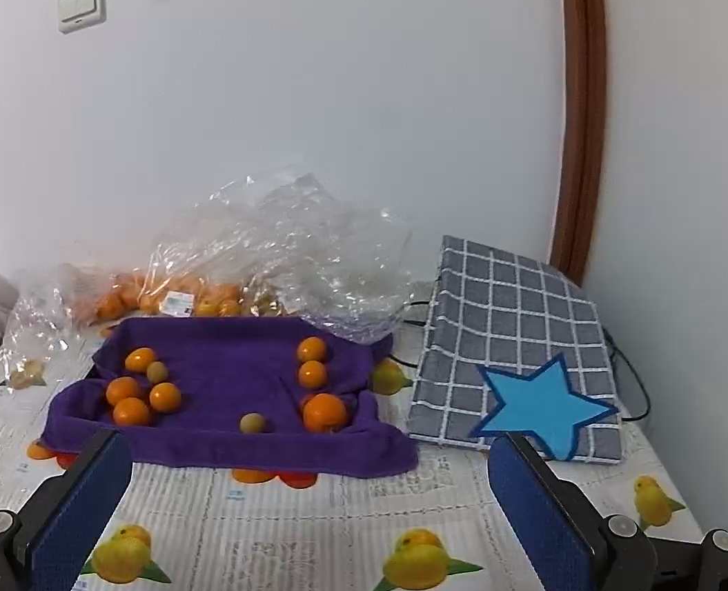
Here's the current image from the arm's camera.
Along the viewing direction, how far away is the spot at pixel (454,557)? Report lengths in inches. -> Depth: 11.5 in.
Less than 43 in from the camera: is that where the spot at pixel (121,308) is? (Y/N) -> Y
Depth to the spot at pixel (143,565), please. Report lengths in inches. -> Roughly 10.3 in from the viewpoint.
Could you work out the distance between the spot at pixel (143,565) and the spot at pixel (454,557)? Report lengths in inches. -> Around 10.1 in.
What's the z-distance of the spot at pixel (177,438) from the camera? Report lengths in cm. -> That's 35.6 cm.
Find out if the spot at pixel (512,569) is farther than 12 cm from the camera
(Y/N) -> Y
